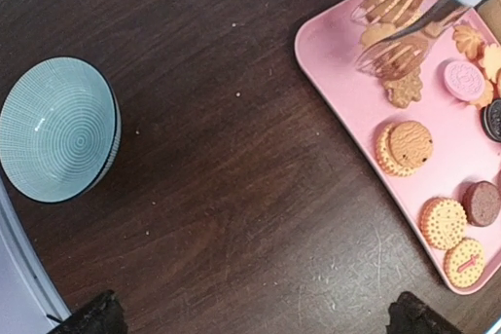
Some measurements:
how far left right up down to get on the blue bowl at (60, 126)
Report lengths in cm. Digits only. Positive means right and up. [-16.5, 0.1]
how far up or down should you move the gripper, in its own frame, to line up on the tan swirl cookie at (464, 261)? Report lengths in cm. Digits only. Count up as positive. -11.9
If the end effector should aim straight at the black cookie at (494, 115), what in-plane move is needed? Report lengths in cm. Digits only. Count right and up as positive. [24.3, 0.2]
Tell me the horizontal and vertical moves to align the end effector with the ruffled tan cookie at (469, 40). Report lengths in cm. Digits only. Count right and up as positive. [22.6, 7.1]
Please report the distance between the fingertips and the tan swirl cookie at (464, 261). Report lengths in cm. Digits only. 26.3
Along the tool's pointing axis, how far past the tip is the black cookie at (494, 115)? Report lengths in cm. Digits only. 20.1
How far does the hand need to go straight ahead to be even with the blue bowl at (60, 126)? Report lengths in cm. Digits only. 16.3
